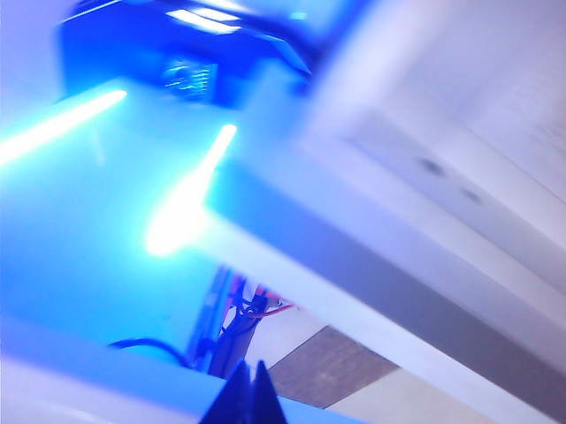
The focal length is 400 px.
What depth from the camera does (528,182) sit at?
25.8 cm

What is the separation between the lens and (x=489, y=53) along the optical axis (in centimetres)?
21.8

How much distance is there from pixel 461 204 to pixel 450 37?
10.6cm

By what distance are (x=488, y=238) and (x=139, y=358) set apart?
233 millimetres

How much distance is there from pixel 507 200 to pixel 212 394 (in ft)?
0.713

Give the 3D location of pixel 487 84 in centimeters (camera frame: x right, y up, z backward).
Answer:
(11.2, 7.1, -22.7)

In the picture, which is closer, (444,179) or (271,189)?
(271,189)

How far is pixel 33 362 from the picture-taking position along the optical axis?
191mm

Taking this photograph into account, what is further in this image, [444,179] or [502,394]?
[444,179]

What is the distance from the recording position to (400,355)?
180mm

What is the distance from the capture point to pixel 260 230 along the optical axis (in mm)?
163

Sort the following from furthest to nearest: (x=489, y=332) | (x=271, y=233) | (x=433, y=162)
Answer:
(x=433, y=162)
(x=489, y=332)
(x=271, y=233)

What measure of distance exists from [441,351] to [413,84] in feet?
0.474

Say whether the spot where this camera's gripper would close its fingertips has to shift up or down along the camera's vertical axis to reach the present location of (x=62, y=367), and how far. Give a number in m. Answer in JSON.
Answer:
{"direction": "down", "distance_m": 0.039}

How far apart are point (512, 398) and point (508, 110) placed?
15.4 cm

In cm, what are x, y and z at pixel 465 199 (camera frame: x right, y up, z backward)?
(11.7, 0.8, -26.6)

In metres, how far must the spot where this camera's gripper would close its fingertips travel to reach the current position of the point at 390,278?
0.110

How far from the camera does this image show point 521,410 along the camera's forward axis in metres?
0.195

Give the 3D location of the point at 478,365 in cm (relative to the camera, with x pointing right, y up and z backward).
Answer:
(8.9, -7.2, -18.9)

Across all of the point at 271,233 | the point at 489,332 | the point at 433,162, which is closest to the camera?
the point at 271,233

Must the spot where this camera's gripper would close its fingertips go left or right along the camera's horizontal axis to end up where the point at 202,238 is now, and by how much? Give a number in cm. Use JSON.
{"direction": "left", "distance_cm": 2.5}

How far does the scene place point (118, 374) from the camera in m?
0.201

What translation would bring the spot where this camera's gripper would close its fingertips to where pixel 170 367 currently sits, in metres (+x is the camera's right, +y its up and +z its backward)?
(-0.053, -0.046, -0.117)

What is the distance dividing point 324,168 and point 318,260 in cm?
6.4

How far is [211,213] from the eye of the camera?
0.155 meters

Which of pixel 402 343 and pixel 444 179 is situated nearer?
pixel 402 343

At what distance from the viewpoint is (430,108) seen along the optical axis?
0.238 m
